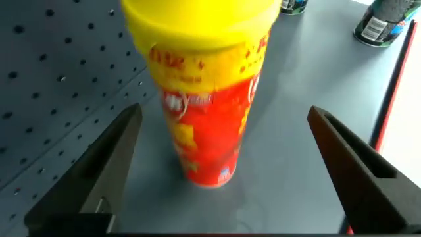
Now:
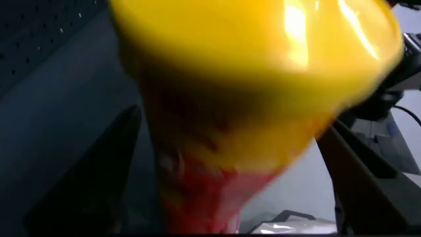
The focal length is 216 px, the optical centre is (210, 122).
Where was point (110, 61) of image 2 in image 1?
hidden
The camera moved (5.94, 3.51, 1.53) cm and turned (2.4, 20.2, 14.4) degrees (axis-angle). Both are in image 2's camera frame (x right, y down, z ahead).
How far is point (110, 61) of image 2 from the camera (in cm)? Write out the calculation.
In image 1: hidden, so can't triangulate
Depth ≈ 32.5 cm
